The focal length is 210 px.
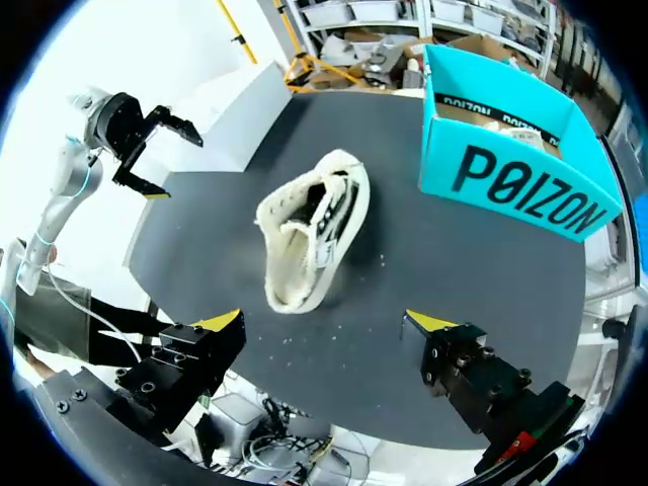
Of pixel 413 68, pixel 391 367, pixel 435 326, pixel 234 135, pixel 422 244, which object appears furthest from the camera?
pixel 413 68

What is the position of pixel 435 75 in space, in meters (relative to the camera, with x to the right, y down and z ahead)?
(0.239, -0.357, 0.314)

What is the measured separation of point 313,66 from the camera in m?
1.721

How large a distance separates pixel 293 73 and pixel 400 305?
7.671 ft

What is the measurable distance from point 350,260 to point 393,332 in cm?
12.2

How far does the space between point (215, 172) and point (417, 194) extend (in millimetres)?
475

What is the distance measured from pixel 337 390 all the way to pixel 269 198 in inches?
11.12

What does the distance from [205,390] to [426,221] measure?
12.94 inches

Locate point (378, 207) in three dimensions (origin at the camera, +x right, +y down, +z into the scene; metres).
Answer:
(0.084, -0.053, 0.332)

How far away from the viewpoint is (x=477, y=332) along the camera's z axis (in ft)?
0.223

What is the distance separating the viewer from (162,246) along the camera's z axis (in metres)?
0.455

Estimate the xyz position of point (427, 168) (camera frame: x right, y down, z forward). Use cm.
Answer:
(14.3, -10.0, 26.4)

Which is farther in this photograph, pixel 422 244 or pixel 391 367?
pixel 422 244

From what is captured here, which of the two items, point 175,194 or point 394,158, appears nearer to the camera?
point 394,158

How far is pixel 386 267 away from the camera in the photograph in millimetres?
296

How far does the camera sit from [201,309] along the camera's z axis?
1.158 ft

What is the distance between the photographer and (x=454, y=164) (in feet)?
0.762

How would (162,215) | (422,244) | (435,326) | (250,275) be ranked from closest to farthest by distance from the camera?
(435,326) < (422,244) < (250,275) < (162,215)

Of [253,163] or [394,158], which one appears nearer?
[394,158]

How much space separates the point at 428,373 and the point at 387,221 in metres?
0.266

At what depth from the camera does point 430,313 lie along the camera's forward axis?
257mm

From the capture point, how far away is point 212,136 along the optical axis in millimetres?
338

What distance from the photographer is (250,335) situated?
310 millimetres
